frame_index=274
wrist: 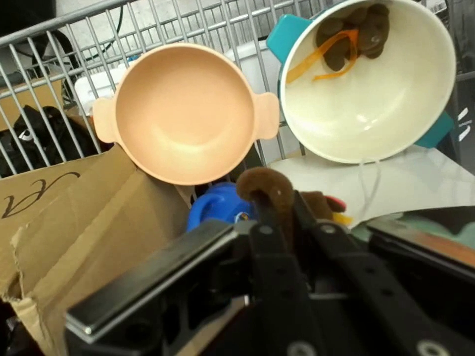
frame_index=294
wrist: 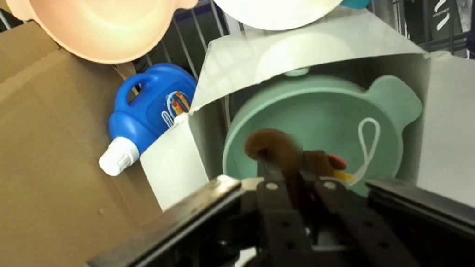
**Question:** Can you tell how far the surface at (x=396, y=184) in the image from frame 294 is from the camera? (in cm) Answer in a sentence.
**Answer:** The camera is separated from the surface at (x=396, y=184) in the image from frame 294 by 12.9 cm.

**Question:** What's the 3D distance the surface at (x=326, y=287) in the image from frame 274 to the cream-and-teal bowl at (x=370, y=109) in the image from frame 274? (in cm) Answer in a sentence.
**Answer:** Measured in 3D, the distance from the surface at (x=326, y=287) in the image from frame 274 to the cream-and-teal bowl at (x=370, y=109) in the image from frame 274 is 24.9 cm.

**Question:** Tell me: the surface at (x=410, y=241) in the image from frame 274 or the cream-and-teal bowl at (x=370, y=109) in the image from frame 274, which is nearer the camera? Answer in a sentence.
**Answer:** Comparing the surface at (x=410, y=241) in the image from frame 274 and the cream-and-teal bowl at (x=370, y=109) in the image from frame 274, the smaller distance from the camera belongs to the surface at (x=410, y=241) in the image from frame 274.

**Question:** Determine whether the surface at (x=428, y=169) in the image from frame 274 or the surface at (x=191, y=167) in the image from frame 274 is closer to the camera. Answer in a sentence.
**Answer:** The surface at (x=428, y=169) in the image from frame 274 and the surface at (x=191, y=167) in the image from frame 274 differ in depth, and the closer of them is the surface at (x=428, y=169) in the image from frame 274.

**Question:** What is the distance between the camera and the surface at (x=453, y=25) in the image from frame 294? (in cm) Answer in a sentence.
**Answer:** The distance between the lens and the surface at (x=453, y=25) in the image from frame 294 is 31.1 cm.

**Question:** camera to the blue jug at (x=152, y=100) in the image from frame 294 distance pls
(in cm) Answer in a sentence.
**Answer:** The depth of the blue jug at (x=152, y=100) in the image from frame 294 is 29.0 cm.

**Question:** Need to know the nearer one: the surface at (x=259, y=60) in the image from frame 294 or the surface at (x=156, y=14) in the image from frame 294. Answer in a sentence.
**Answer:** Weighing the surface at (x=259, y=60) in the image from frame 294 against the surface at (x=156, y=14) in the image from frame 294 for camera distance, the nearer is the surface at (x=259, y=60) in the image from frame 294.

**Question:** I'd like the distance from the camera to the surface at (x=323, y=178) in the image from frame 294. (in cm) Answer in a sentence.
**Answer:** Along the camera's viewing axis, the surface at (x=323, y=178) in the image from frame 294 is 13.8 cm out.

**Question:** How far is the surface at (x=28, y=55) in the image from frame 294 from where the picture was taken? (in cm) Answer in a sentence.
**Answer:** The camera sees the surface at (x=28, y=55) in the image from frame 294 at a depth of 25.0 cm.

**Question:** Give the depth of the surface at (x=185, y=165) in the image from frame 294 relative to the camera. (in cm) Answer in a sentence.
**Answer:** The estimated depth of the surface at (x=185, y=165) in the image from frame 294 from the camera is 22.6 cm.

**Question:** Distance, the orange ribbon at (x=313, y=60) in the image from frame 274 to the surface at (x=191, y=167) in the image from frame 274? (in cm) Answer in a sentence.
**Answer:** The actual distance between the orange ribbon at (x=313, y=60) in the image from frame 274 and the surface at (x=191, y=167) in the image from frame 274 is close to 14.0 cm.

